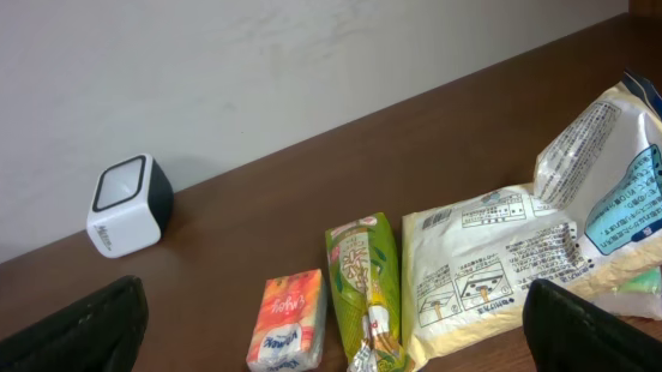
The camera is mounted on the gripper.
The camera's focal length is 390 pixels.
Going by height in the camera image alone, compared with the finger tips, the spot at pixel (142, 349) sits lower.
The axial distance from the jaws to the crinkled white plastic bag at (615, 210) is 9.6 cm.
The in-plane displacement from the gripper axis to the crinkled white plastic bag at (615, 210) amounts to 14.3 cm to the right and 3.6 cm down.
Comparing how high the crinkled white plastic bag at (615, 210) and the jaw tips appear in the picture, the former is higher.
